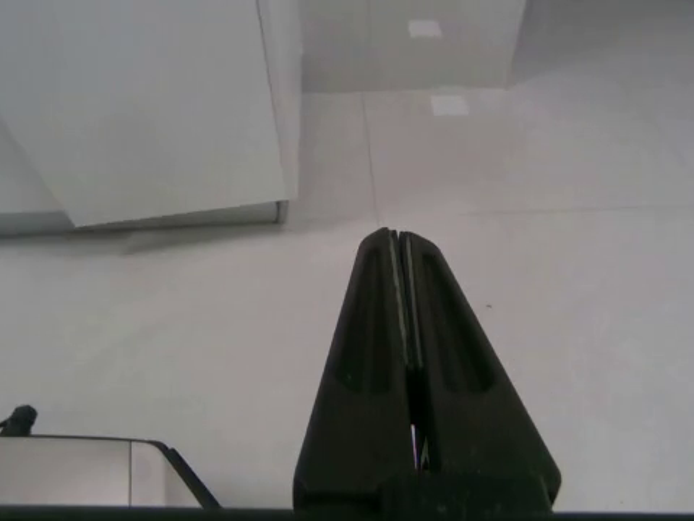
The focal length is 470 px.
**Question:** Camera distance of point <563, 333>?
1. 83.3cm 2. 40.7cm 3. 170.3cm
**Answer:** 1

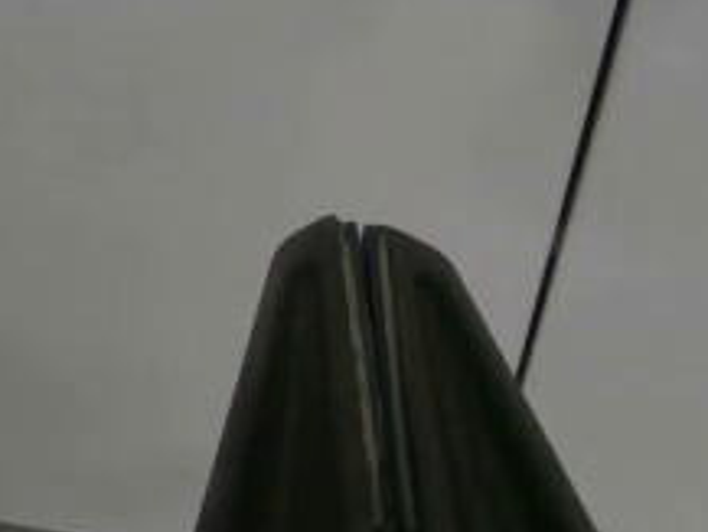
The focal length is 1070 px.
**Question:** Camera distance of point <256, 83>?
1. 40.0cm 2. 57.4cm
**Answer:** 1

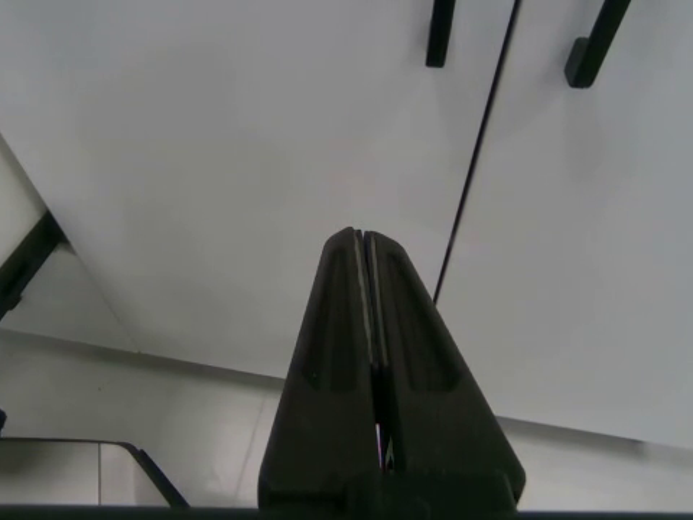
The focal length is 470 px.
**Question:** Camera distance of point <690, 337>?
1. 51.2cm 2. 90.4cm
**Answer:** 1

